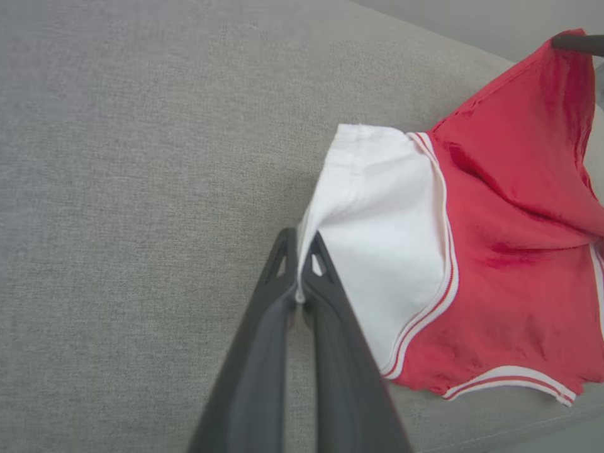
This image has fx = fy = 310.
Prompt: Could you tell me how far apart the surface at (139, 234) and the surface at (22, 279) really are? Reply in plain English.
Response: Best guess: 2.6 inches.

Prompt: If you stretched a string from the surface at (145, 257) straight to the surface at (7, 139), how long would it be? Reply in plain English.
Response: Around 4.5 inches, point to point.

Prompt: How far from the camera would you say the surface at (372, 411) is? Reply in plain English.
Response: Its depth is about 2.2 inches.

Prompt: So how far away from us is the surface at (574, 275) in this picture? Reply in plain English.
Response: 12.5 inches or so.

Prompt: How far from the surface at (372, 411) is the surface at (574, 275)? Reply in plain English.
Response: Around 14.7 inches, point to point.

